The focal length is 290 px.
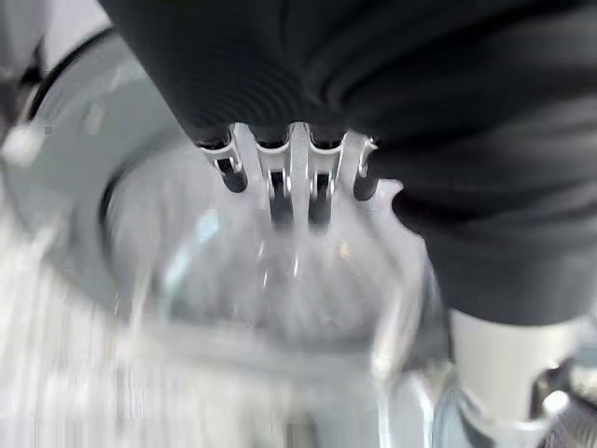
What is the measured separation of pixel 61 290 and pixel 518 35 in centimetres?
65.5

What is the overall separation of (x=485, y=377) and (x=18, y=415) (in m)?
0.574

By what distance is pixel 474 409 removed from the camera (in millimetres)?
73

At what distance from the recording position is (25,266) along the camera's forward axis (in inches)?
19.78

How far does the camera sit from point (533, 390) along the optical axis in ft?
0.203

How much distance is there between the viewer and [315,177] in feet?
0.510

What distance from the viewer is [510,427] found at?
6.8 centimetres

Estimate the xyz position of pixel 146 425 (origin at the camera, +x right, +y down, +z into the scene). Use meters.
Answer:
(-0.240, 0.280, 0.445)

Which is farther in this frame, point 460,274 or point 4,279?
point 4,279

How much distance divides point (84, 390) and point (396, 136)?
56.7cm

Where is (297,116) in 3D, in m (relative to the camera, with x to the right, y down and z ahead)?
(-0.002, -0.034, 0.078)

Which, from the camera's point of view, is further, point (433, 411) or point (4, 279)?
point (4, 279)

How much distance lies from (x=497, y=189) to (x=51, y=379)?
0.591 metres

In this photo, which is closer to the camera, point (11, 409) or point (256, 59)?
point (256, 59)

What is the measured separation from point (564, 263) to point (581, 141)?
0.021 m

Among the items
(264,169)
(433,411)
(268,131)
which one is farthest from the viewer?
(433,411)

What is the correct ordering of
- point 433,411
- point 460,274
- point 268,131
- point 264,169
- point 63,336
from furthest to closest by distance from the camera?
point 63,336 > point 433,411 > point 264,169 > point 268,131 > point 460,274

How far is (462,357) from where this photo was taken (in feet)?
0.230

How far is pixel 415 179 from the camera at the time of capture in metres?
0.061

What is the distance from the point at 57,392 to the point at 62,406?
2.2 centimetres

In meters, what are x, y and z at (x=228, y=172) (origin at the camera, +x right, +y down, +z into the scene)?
(-0.039, -0.036, 0.149)

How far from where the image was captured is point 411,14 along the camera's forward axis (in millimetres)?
44

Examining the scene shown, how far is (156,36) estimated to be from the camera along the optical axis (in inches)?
2.38
